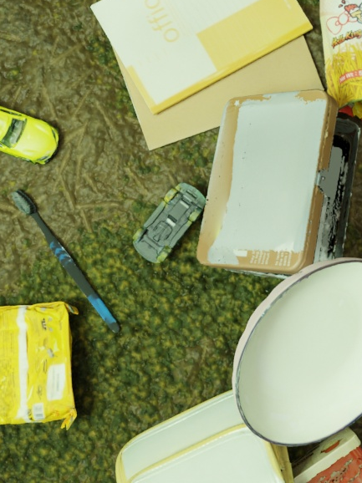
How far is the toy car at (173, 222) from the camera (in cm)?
81.9
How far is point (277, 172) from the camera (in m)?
0.692
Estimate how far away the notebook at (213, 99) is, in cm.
86.3
